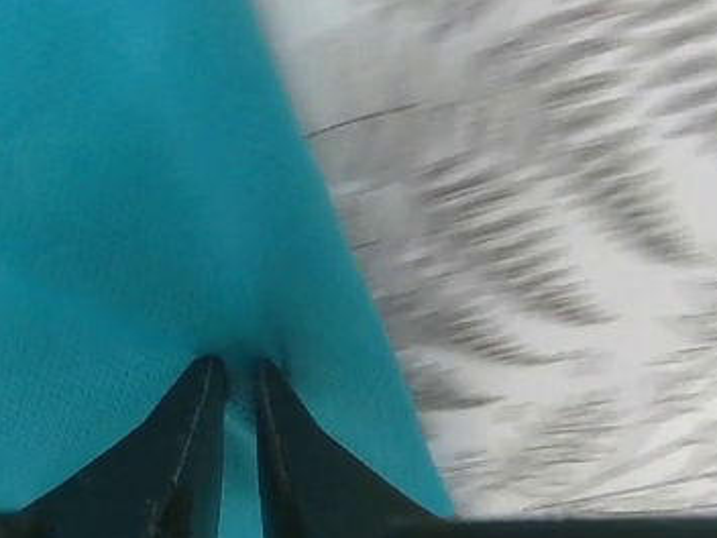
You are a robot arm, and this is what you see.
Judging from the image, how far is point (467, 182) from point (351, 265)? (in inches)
1 in.
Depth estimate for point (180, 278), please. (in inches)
5 in.
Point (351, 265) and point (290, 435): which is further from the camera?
Point (351, 265).
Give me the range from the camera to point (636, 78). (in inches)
5 in.
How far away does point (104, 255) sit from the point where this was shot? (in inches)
5 in.
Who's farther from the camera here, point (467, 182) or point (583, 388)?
Point (583, 388).
